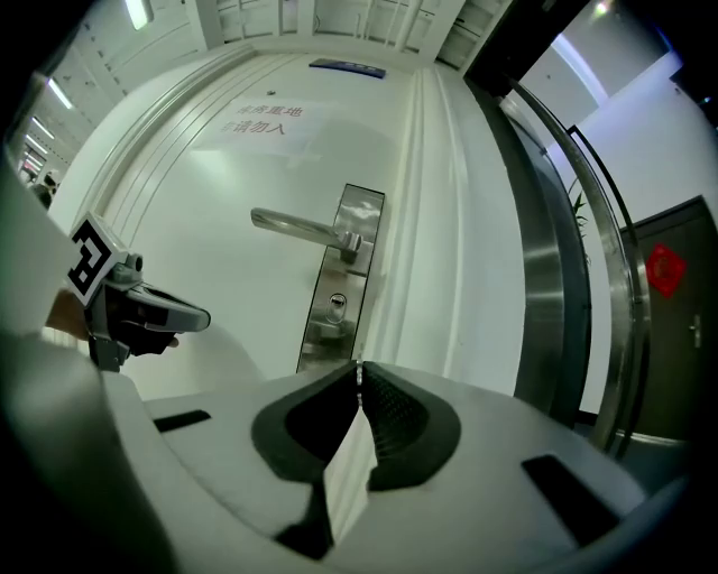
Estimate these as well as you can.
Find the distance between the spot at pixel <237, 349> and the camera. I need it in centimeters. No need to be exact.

around 20 cm

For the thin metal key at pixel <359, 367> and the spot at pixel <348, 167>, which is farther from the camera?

the spot at pixel <348, 167>

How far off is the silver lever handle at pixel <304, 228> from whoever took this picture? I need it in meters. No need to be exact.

around 0.17 m

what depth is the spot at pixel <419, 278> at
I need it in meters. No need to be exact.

around 0.22 m

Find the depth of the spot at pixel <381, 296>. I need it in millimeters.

around 228 mm

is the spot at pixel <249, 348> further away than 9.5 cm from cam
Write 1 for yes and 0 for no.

1

